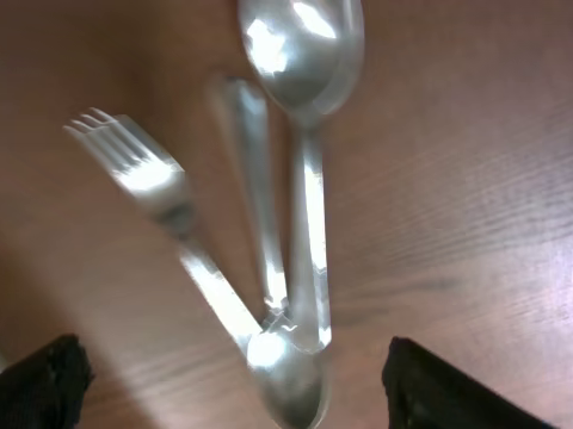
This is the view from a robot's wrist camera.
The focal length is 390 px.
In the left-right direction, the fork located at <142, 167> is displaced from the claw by 0.049 meters to the left.
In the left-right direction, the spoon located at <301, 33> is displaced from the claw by 0.029 meters to the right.
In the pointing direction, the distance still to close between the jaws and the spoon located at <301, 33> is 0.112 meters.
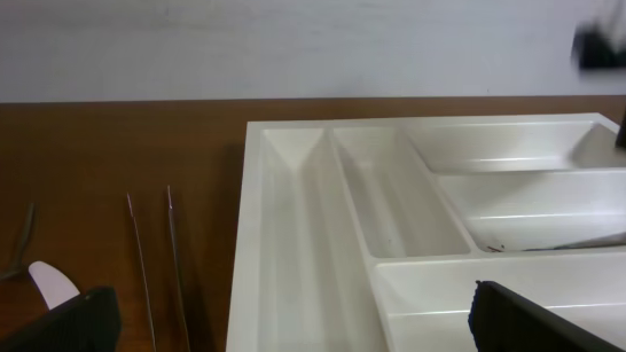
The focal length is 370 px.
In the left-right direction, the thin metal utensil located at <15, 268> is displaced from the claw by 0.239 meters to the left.
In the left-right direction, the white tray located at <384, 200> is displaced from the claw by 0.089 meters to the right.
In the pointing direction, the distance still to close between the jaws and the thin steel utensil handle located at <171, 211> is 0.248 meters.
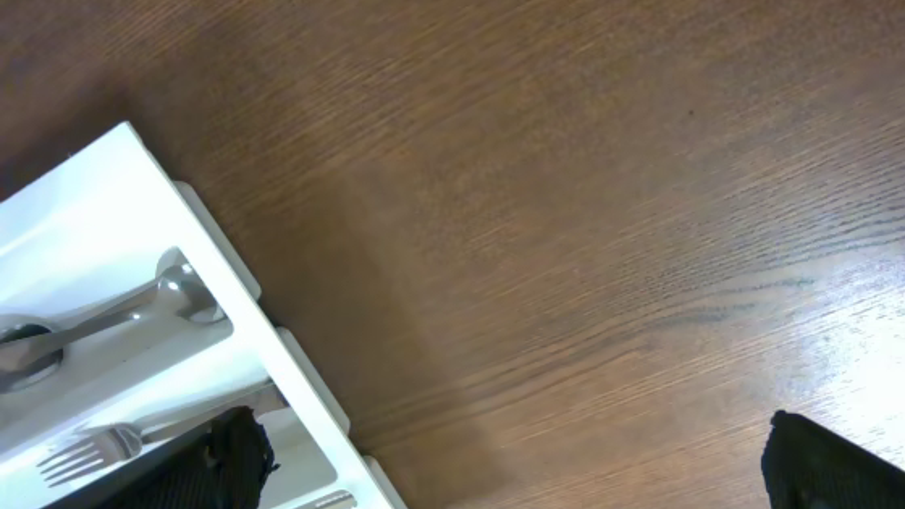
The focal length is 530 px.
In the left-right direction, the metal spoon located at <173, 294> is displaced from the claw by 0.213 meters to the left.
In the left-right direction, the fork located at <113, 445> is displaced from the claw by 0.266 meters to the left.
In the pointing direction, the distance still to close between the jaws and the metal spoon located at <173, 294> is 0.209 meters.
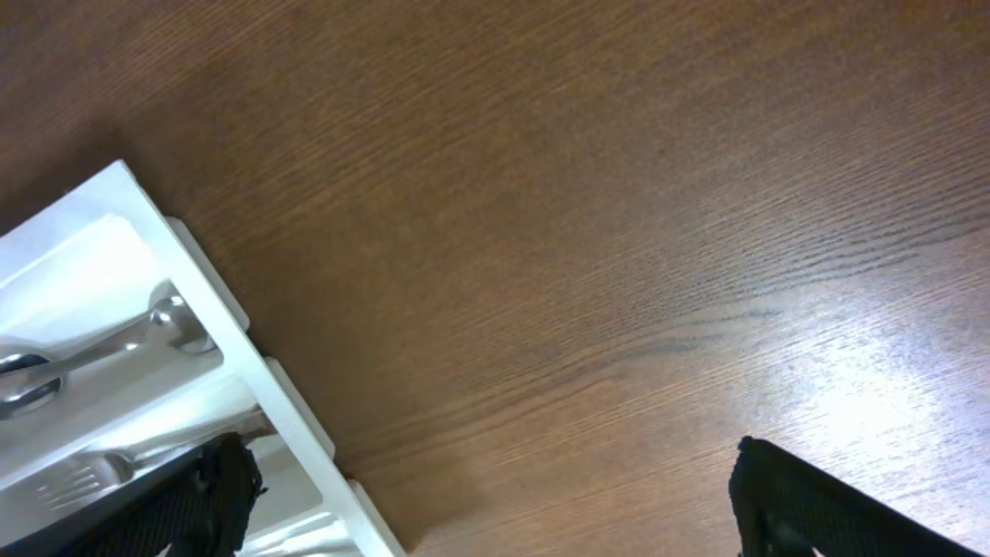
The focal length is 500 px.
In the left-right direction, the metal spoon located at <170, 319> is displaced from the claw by 0.207 meters to the left.
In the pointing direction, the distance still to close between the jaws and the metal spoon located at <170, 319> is 0.207 meters.
